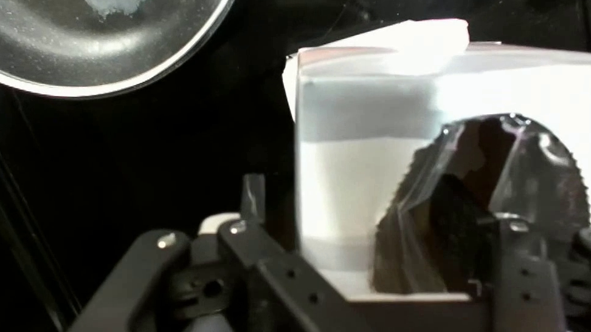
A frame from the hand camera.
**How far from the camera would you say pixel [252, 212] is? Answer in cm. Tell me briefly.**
From the viewpoint of this photo, pixel [252, 212] is 13.4 cm away.

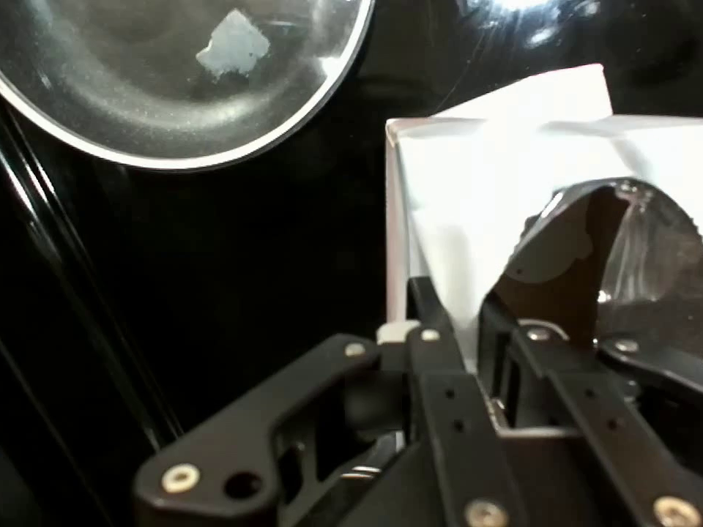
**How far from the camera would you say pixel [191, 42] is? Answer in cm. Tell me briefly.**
From the viewpoint of this photo, pixel [191, 42] is 39.1 cm away.

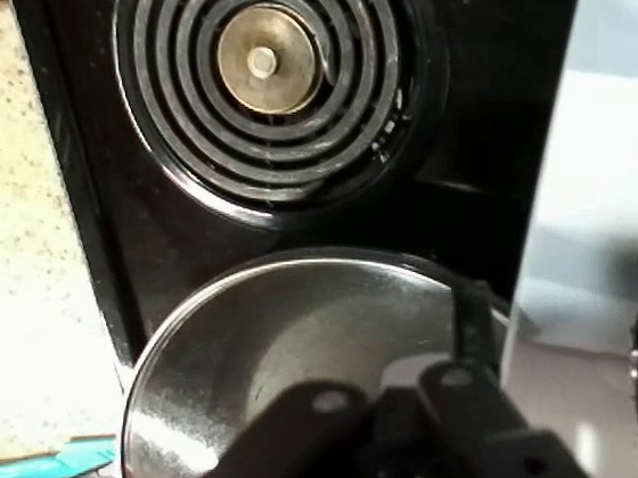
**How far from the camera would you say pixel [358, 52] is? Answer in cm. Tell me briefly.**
From the viewpoint of this photo, pixel [358, 52] is 43.5 cm away.

